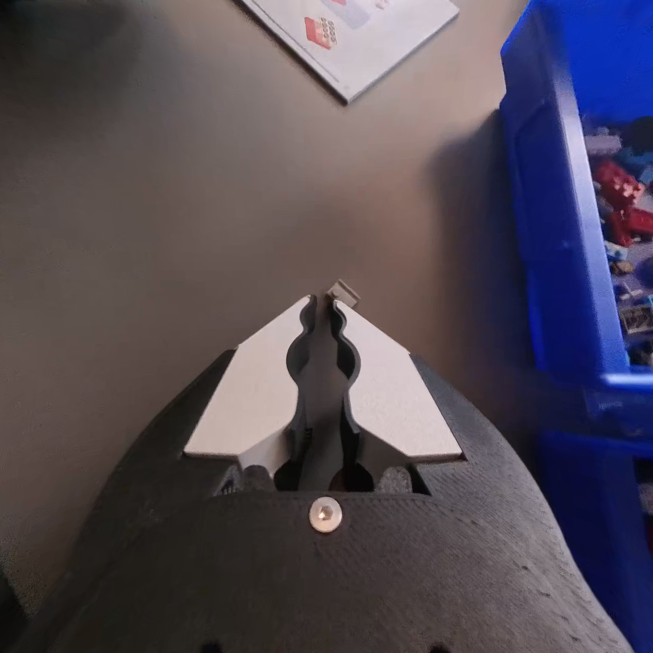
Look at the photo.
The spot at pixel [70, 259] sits 14.1 cm from the camera.
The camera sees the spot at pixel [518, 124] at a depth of 15.3 cm.
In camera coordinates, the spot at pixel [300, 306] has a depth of 12.2 cm.
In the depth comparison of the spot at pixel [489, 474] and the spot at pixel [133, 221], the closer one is the spot at pixel [489, 474].
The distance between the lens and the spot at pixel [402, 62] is 19.0 cm.
